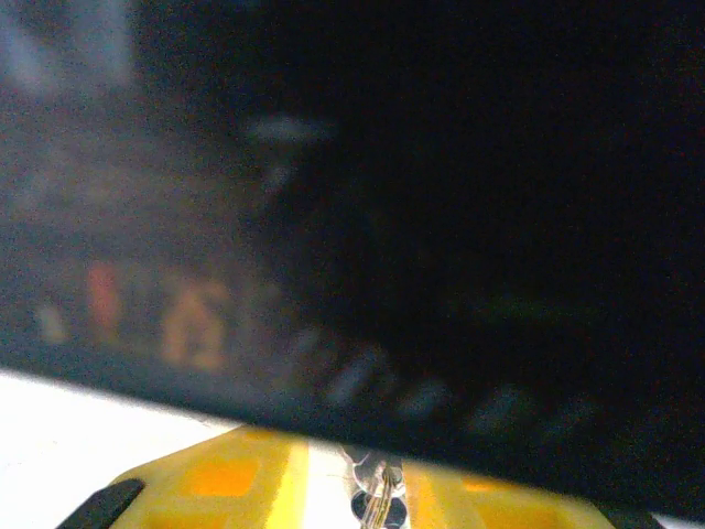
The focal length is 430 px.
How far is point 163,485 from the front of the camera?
63 mm

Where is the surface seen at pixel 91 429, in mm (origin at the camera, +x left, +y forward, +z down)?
(71, 119, 45)

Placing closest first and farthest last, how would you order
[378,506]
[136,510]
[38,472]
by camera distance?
1. [136,510]
2. [378,506]
3. [38,472]

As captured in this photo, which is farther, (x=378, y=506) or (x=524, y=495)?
(x=378, y=506)

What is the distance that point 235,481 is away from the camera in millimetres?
72

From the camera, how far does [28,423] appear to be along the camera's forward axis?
12.3cm

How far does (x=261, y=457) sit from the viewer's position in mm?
71

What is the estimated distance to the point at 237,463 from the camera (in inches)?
2.84

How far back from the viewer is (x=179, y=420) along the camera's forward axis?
4.42 inches

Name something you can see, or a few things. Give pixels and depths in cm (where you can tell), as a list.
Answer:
- key (379, 498): 10.7 cm
- dark tin wall (441, 220)

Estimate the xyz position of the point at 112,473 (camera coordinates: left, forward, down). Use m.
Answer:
(0.067, 0.122, 0.059)

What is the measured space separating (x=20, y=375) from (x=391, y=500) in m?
0.106

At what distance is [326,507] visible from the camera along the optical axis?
111mm

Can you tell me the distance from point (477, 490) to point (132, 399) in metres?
0.092

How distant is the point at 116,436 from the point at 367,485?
70 millimetres

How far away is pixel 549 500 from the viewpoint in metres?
0.058

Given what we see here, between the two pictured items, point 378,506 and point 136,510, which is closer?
point 136,510
